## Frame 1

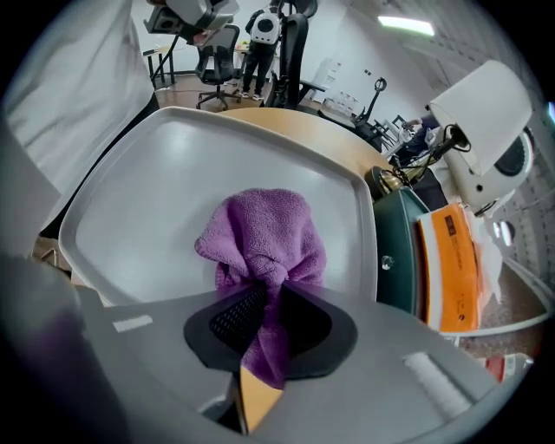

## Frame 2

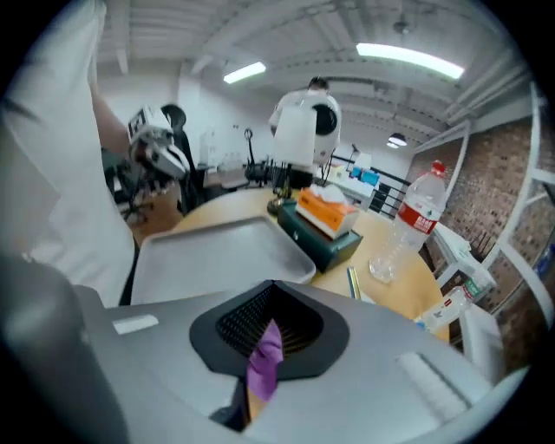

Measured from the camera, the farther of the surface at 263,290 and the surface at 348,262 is the surface at 348,262.
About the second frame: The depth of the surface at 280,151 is 40.4 centimetres.
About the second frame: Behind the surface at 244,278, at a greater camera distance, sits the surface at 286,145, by 9.9 centimetres.
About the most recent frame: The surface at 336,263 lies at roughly 33.9 centimetres from the camera.
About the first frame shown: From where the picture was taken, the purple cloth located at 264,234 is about 10.4 centimetres away.
